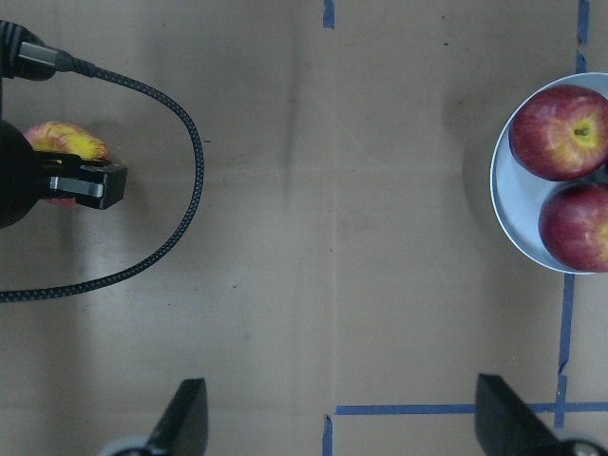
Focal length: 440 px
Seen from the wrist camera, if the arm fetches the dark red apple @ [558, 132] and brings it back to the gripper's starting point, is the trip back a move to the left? yes
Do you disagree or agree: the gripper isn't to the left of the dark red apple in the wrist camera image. disagree
